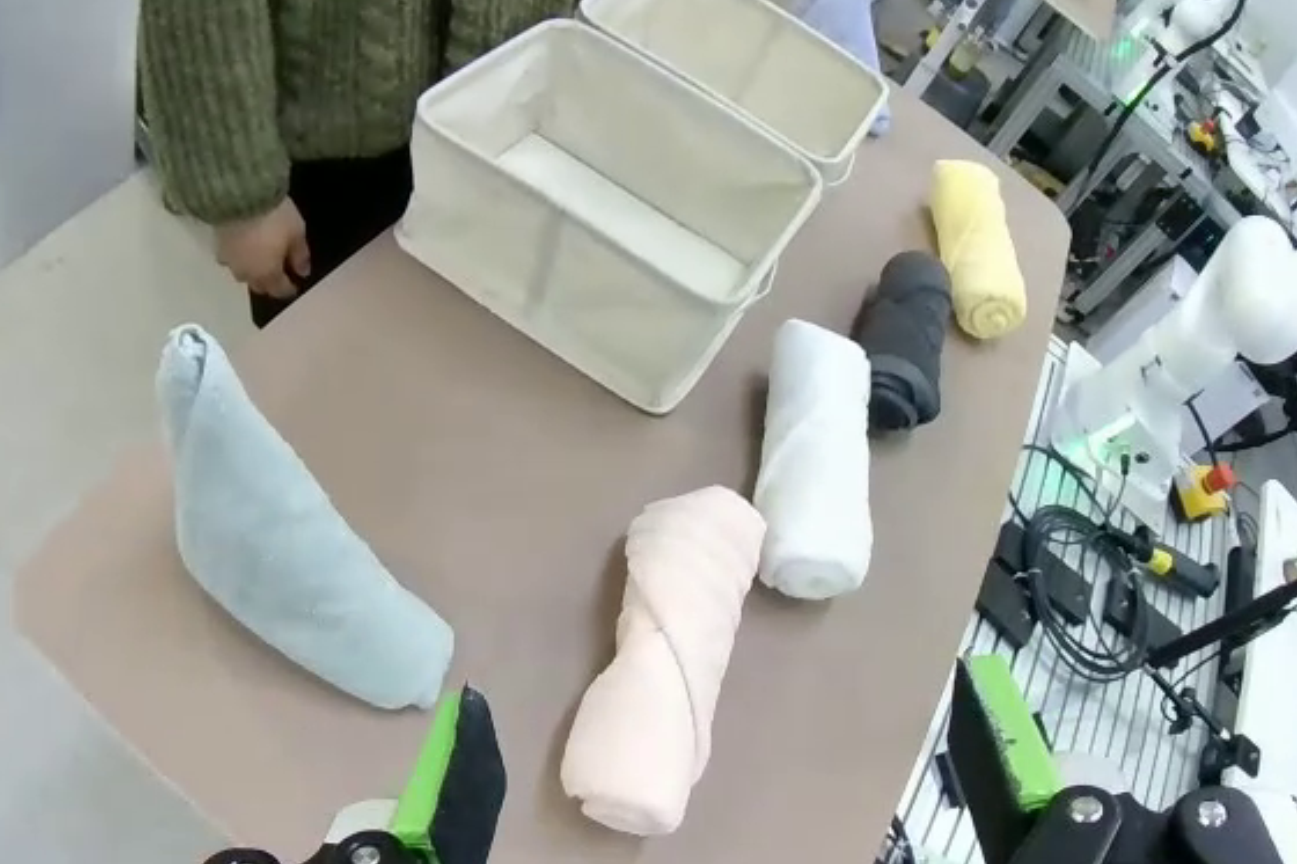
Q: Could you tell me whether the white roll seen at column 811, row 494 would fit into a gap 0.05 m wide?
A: nope
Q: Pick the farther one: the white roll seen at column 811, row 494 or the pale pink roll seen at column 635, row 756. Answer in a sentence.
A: Of the white roll seen at column 811, row 494 and the pale pink roll seen at column 635, row 756, the one sitting further away is the white roll.
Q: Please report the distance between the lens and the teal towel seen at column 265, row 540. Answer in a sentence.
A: The camera's distance to the teal towel seen at column 265, row 540 comes out to 0.402 m.
